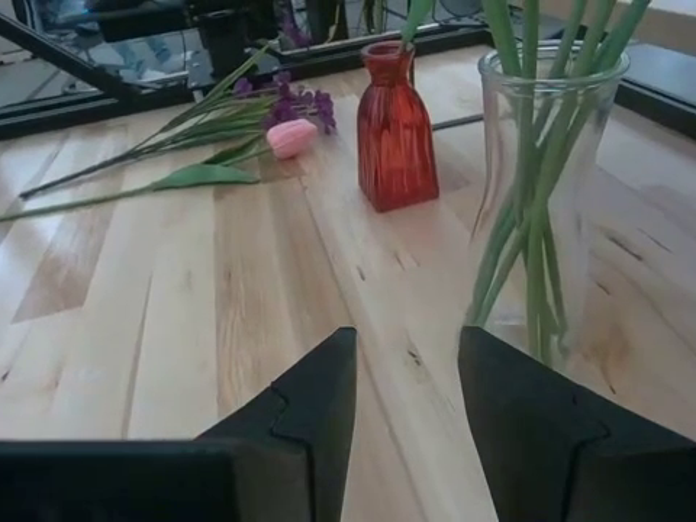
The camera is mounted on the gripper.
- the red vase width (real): 2.1 in.
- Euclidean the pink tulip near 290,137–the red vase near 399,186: 5.8 in.
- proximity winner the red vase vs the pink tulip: The red vase.
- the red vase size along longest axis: 4.5 in.
